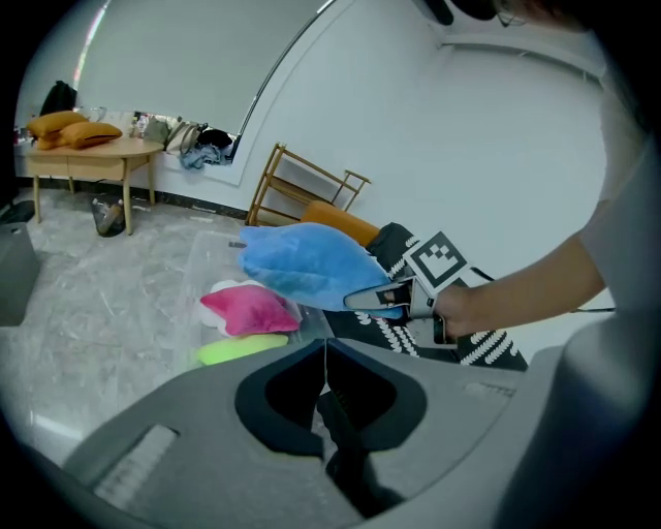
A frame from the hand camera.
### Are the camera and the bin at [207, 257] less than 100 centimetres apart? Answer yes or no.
Yes

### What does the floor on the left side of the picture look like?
It is a shiny grey floor with a marbled pattern.

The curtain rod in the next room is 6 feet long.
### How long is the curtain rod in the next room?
The curtain rod in the next room is 6 feet long.

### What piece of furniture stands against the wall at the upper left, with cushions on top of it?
It is a wooden table.

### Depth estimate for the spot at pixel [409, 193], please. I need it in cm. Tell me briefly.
Maybe 108.4 centimetres.

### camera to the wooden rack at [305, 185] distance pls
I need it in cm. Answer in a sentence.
It's 132.4 centimetres away.

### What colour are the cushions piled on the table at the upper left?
Orange

